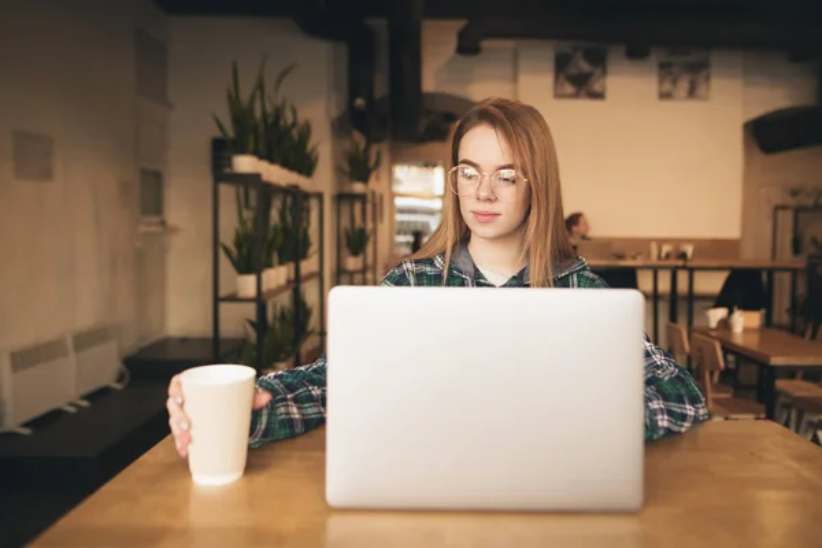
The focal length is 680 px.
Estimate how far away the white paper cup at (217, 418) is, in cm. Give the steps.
Edge pixels: (217, 364), (229, 483)
Physical size ~ 15.3 cm
Size in the image = sqrt((229 - 217)**2 + (483 - 364)**2) = 120 px
Depth = focal length * physical size / size in the image = 680 * 15.3 / 120 = 86.7 cm
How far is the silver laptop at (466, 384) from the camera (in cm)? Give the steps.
Edge pixels: (327, 398), (642, 398)
Physical size ~ 35.6 cm
Size in the image = 642 - 327 = 315 px
Depth = focal length * physical size / size in the image = 680 * 35.6 / 315 = 76.9 cm
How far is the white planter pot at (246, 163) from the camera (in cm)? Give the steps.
Edge pixels: (231, 164), (258, 164)
Physical size ~ 14.6 cm
Size in the image = 258 - 231 = 27 px
Depth = focal length * physical size / size in the image = 680 * 14.6 / 27 = 367.7 cm
